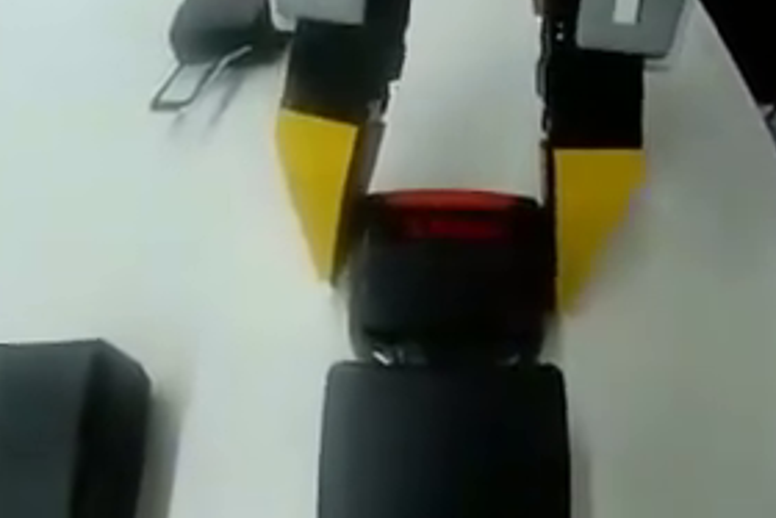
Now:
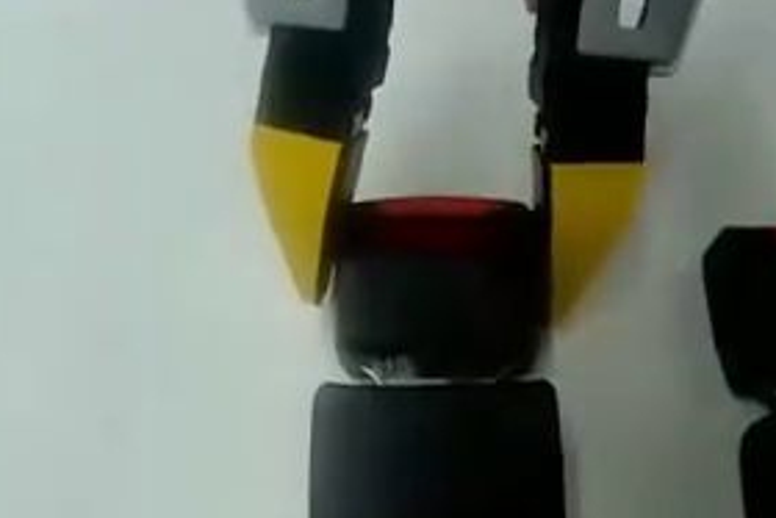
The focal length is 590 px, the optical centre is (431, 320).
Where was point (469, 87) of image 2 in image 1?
[239, 82]
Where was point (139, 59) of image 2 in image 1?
[22, 70]
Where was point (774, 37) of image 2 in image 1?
hidden
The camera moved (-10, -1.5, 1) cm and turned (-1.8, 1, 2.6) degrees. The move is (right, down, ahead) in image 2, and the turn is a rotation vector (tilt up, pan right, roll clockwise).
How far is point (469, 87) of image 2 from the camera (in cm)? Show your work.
Match in image 1: (239, 82)
Lens distortion: too large to triangulate
Depth by eye ≈ 20.3 cm
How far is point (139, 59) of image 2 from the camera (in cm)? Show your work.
Match in image 1: (22, 70)
Lens distortion: too large to triangulate
Depth by eye ≈ 22.5 cm
